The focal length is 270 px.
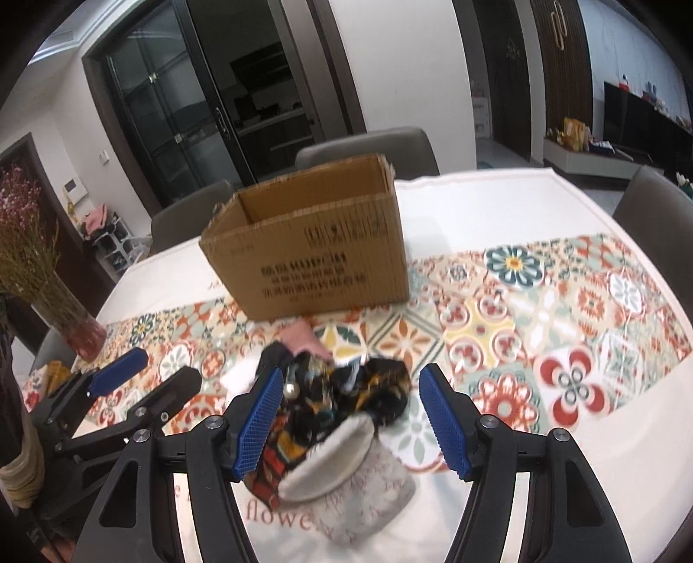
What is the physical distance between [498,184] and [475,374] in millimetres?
468

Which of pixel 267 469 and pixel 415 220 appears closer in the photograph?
pixel 267 469

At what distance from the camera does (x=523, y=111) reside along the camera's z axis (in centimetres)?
178.9

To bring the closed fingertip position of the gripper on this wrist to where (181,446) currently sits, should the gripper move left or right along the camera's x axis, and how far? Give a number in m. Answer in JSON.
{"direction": "left", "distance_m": 0.057}

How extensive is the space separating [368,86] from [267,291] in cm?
123.7

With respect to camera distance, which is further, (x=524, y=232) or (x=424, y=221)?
(x=424, y=221)

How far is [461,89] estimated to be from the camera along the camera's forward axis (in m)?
0.959

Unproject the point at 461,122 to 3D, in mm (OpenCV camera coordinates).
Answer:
(589, -930, 1100)

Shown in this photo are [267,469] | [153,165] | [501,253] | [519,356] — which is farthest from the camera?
[153,165]

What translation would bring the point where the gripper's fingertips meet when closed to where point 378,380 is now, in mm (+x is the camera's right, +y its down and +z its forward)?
(22, 31, 82)

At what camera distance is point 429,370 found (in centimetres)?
11.0

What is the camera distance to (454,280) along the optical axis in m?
0.345

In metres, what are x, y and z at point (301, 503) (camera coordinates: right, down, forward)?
(-0.046, 0.191, 0.193)

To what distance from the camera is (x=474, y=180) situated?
529 millimetres

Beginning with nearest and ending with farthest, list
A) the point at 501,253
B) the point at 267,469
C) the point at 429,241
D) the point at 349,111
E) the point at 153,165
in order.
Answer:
the point at 267,469, the point at 501,253, the point at 429,241, the point at 349,111, the point at 153,165

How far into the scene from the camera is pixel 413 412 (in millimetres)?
243

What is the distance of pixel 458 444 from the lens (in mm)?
71

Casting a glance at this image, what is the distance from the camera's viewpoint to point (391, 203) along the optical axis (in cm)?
23.7

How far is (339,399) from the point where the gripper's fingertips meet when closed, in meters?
0.088

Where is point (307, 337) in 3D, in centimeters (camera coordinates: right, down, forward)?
(-5.1, 4.6, 31.6)

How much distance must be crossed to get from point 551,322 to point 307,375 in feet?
0.949

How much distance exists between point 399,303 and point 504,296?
0.141 m

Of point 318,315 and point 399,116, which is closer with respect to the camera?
point 318,315

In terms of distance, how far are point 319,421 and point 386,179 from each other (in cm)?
26.0

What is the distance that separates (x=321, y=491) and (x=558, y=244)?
47.5cm

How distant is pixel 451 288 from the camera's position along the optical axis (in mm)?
338

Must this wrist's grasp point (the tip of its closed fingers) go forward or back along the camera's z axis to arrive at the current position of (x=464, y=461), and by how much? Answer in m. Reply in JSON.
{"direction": "back", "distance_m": 0.064}
